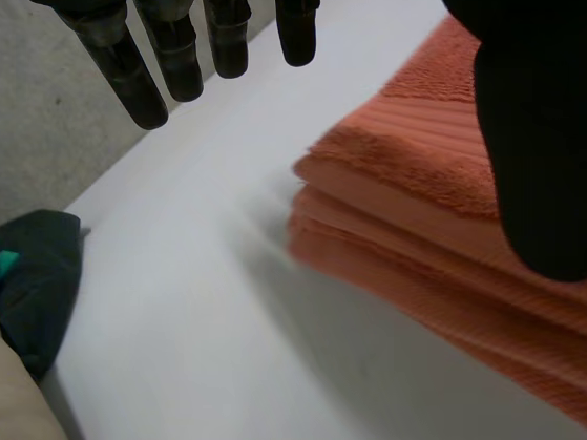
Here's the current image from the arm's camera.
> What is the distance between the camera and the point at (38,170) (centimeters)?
Roughly 53.9 cm.
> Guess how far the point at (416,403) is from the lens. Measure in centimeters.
Roughly 13.3 cm.
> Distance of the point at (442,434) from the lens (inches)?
Roughly 4.8 in.
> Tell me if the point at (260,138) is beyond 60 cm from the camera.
No.
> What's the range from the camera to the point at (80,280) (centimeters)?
Roughly 34.8 cm.
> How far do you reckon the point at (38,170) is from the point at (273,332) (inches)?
Roughly 19.2 in.
